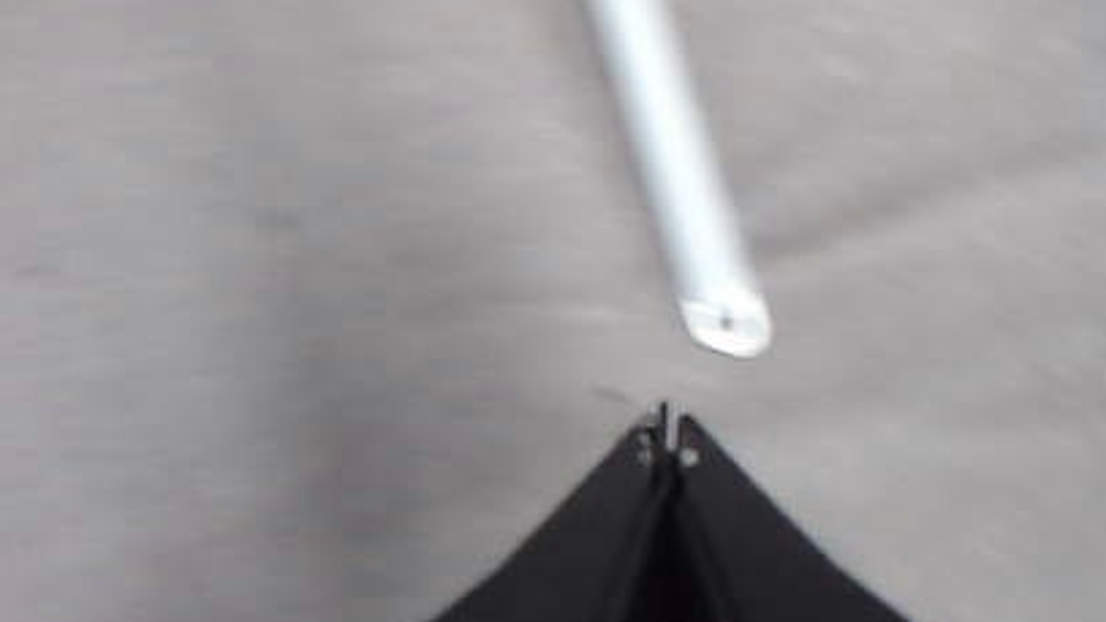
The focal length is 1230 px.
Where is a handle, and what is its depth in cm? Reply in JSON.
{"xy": [721, 302], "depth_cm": 38.9}
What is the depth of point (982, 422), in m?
0.389
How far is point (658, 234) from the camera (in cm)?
41.1
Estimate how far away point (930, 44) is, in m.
0.464
